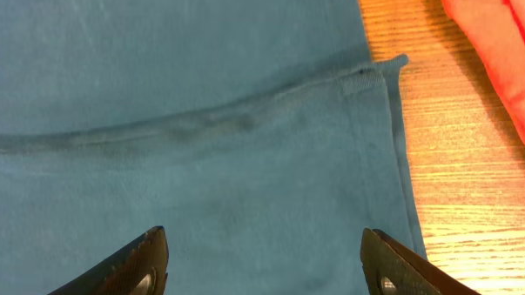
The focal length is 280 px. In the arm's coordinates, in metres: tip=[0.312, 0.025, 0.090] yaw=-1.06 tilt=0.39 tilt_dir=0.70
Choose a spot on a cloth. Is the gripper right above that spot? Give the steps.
Cloth: at (501, 10)
Going straight down, the gripper lands at: (282, 182)
Gap right in the image ≈ 0.125 m
Gap up in the image ≈ 0.106 m
Image right, in the arm's axes = (cos(yaw), sin(yaw)) = (cos(-1.06), sin(-1.06)) = (0.489, -0.872)
Image up, in the arm's axes = (-sin(yaw), cos(yaw)) = (0.872, 0.489)
Move = gap right * image right + gap up * image up = 0.125 * (0.489, -0.872) + 0.106 * (0.872, 0.489) = (0.154, -0.057) m
Goal = tip + move = (0.312, 0.025) + (0.154, -0.057) = (0.466, -0.032) m
Distance to move = sqrt(0.154^2 + (-0.057)^2) = 0.164 m
Lined up (within 0.02 m)? 0.164 >= 0.02, so no
